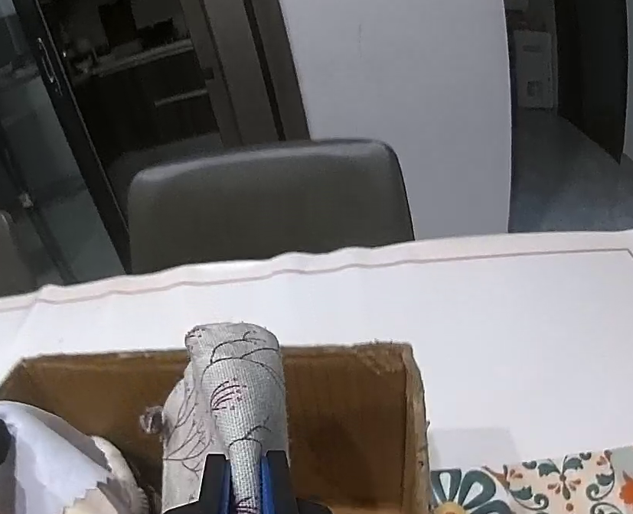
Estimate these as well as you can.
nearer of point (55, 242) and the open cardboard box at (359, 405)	the open cardboard box at (359, 405)
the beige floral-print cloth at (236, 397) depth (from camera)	5.0 inches
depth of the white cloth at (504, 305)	16.9 inches
